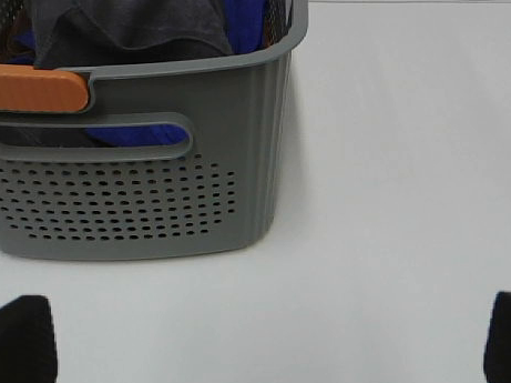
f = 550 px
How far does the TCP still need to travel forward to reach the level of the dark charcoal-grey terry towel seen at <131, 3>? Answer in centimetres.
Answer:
40.7 cm
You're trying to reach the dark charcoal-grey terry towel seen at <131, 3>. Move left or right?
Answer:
left
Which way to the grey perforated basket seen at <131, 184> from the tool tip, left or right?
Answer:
left
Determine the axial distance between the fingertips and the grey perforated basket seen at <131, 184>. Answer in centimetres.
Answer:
23.1 cm
